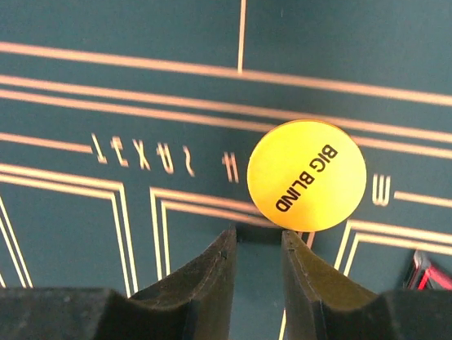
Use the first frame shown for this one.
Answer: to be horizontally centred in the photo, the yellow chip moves left.
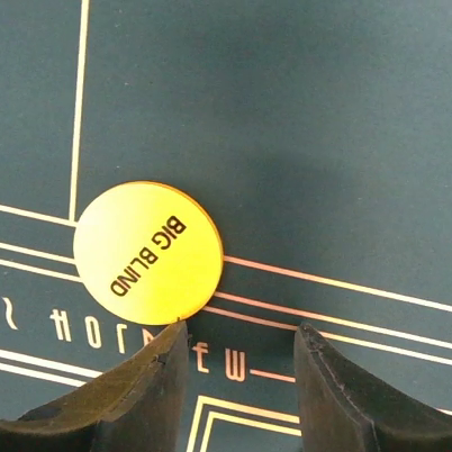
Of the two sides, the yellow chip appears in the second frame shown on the left.
